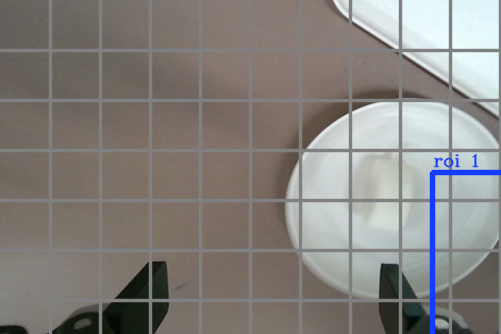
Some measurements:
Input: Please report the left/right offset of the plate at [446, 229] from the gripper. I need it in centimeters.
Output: Right 15.7 cm
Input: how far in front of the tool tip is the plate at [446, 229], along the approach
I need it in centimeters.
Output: 19.5 cm
